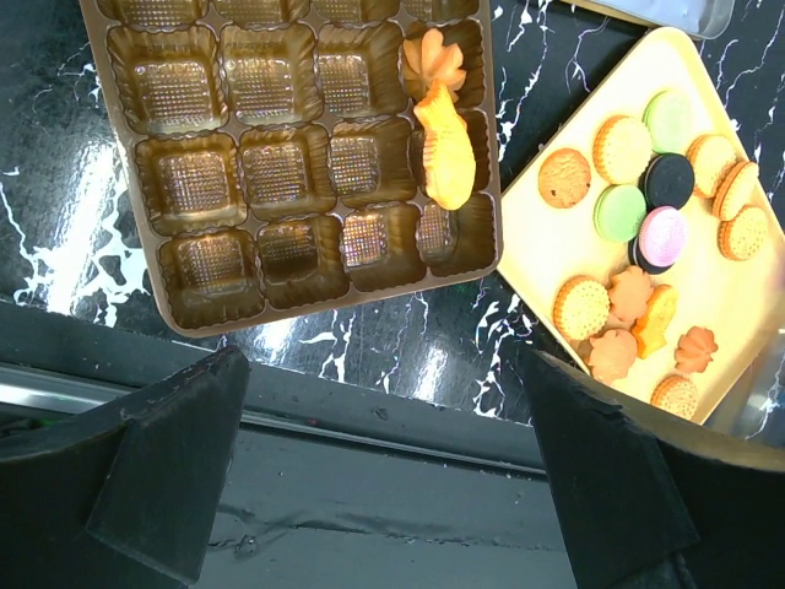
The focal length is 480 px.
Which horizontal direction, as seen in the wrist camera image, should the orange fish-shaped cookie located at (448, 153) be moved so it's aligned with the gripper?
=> left
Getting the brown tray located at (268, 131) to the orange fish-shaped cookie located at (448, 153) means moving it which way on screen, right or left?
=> right
